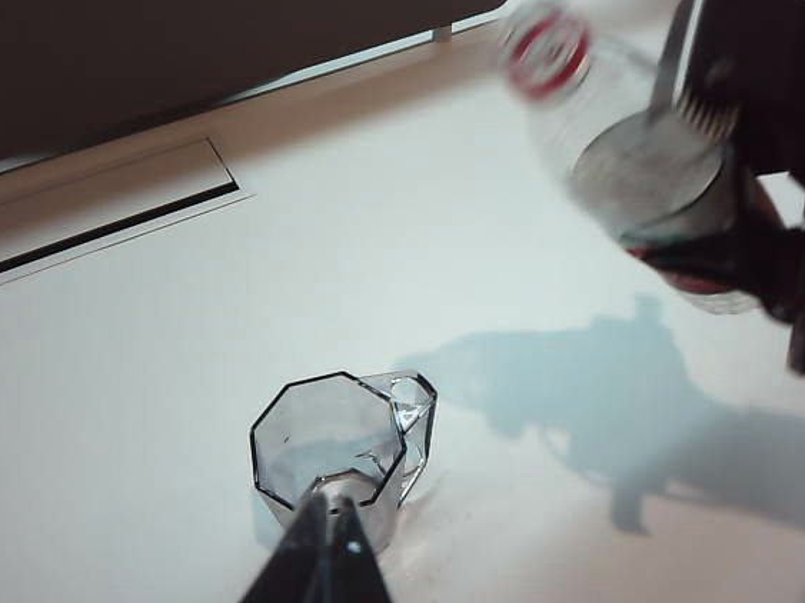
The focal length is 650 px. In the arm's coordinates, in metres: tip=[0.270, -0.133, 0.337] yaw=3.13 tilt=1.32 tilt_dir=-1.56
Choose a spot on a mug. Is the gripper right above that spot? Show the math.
Mug: pixel (333, 439)
Going straight down, the gripper lands: below the picture
Gap right in the picture: about -0.045 m
Gap up in the picture: about 0.167 m
Picture right, in the arm's axes = (cos(yaw), sin(yaw)) = (cos(3.13), sin(3.13)) = (-1.000, 0.012)
Picture up, in the arm's axes = (-sin(yaw), cos(yaw)) = (-0.012, -1.000)
Move = gap right * picture right + gap up * picture up = -0.045 * (-1.000, 0.012) + 0.167 * (-0.012, -1.000) = (0.043, -0.168) m
New position = tip + move = (0.270, -0.133) + (0.043, -0.168) = (0.313, -0.301) m
Distance to move = sqrt(0.043^2 + (-0.168)^2) = 0.173 m
Lined up (within 0.02 m)? 0.173 >= 0.02, so no
